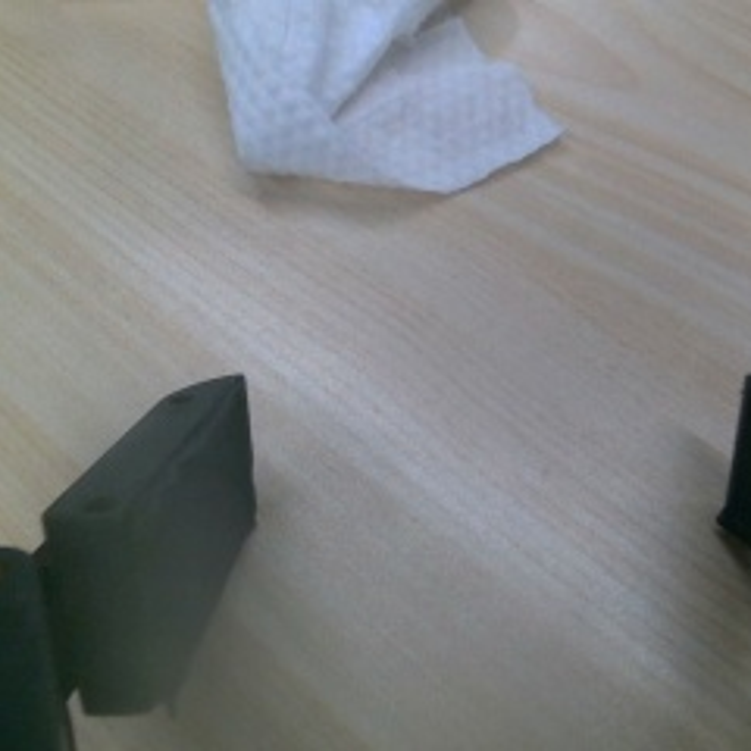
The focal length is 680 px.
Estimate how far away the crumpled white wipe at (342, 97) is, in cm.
14.1
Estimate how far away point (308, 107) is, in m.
0.12
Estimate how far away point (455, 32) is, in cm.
15.6
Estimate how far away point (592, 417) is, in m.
0.11
